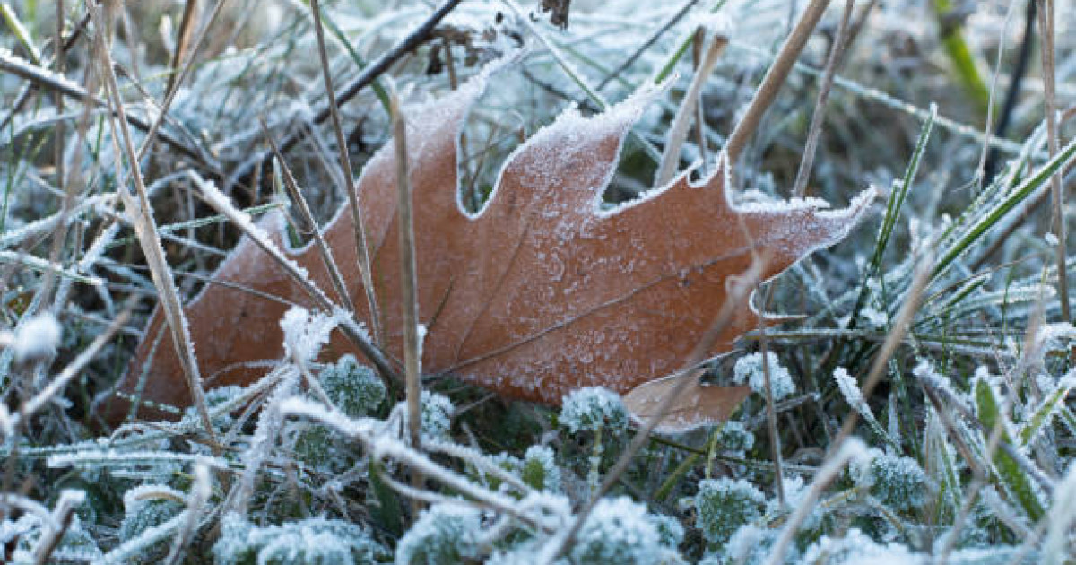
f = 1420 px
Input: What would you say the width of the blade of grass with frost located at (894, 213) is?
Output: 3 mm
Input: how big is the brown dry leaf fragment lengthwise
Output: 145 mm
